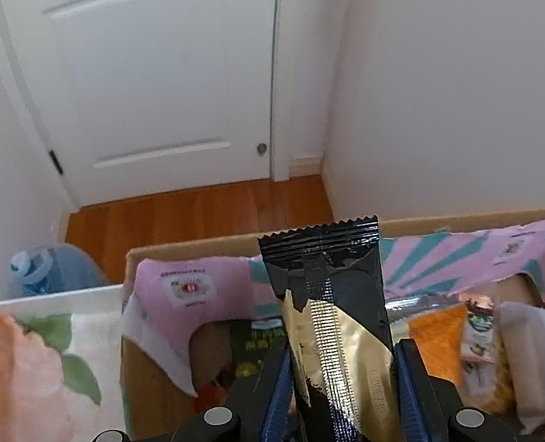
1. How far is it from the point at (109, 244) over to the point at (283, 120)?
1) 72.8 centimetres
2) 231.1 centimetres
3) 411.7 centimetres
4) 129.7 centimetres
1) 72.8 centimetres
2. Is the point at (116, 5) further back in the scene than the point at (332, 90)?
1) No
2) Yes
1) No
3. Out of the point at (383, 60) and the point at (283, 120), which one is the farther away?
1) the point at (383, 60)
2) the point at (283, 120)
2) the point at (283, 120)
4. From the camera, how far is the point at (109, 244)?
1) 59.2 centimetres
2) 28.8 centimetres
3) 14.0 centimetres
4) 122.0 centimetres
4) 122.0 centimetres
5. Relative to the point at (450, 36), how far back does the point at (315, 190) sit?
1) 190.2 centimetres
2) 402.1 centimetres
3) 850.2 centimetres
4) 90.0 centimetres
4) 90.0 centimetres
